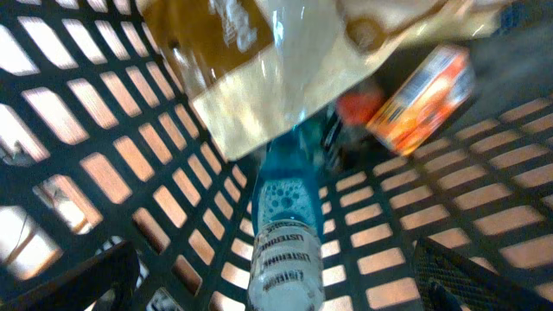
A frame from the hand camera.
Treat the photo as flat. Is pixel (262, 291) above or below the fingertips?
Pixel (262, 291) appears below the fingertips in the photo.
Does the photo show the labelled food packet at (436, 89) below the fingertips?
No.
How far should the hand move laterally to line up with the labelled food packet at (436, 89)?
Something like 12.1 cm to the right.
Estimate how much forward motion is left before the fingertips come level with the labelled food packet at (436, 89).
About 14.1 cm.
